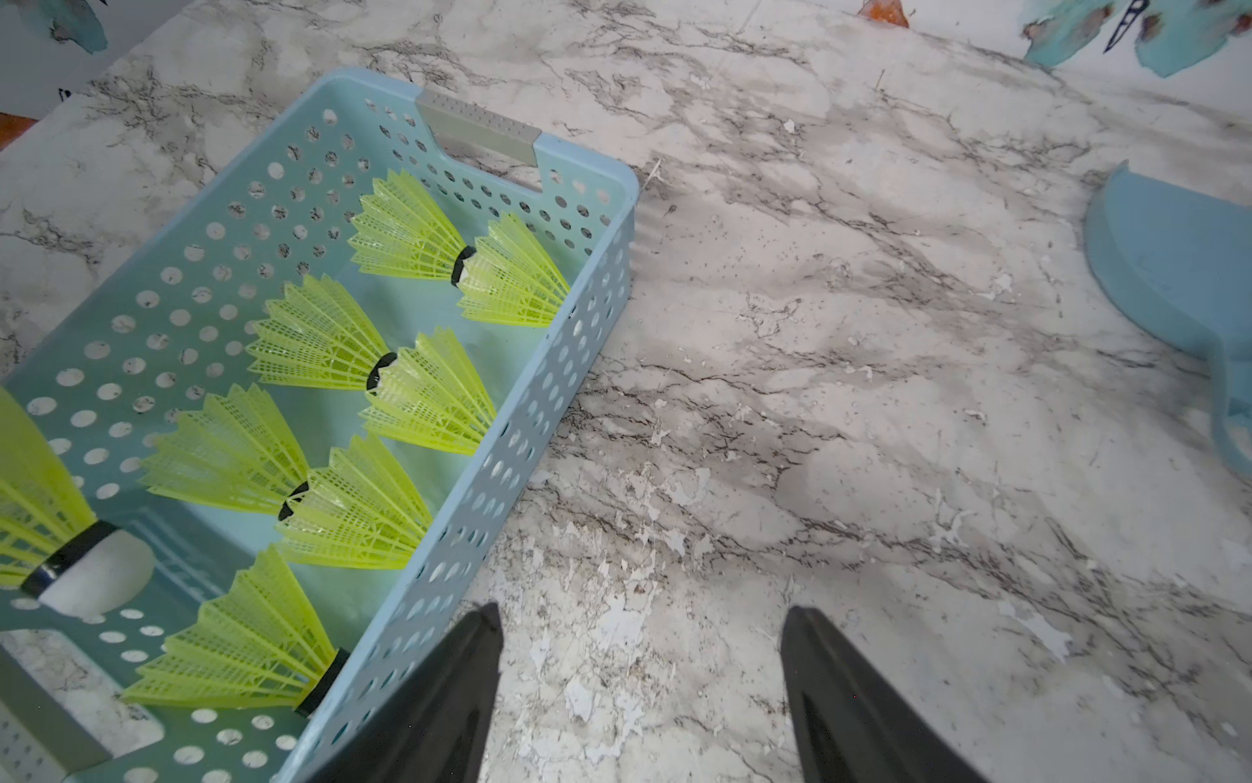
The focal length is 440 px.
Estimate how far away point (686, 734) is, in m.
0.202
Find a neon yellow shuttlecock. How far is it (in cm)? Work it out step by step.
Position in the image: (515, 289)
Endpoints: (490, 321), (537, 240)
Size in the image = sqrt((537 - 490)^2 + (321 - 240)^2) = 94 px
Real size ≈ 5.1 cm
Depth = focal length * real size / size in the image = 440 * 5.1 / 94 = 23.9 cm
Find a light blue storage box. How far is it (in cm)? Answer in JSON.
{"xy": [150, 344], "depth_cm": 21.6}
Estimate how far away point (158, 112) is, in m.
0.373
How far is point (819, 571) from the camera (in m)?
0.224
